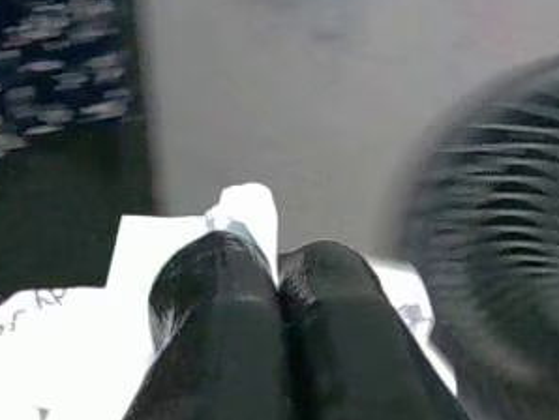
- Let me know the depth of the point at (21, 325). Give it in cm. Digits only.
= 11.6
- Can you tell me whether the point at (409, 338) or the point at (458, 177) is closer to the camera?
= point at (409, 338)
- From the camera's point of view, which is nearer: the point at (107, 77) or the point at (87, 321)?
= point at (87, 321)
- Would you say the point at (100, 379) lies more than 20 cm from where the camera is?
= no
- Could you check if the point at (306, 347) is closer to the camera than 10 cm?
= yes
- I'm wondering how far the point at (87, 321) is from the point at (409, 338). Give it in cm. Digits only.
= 5.9
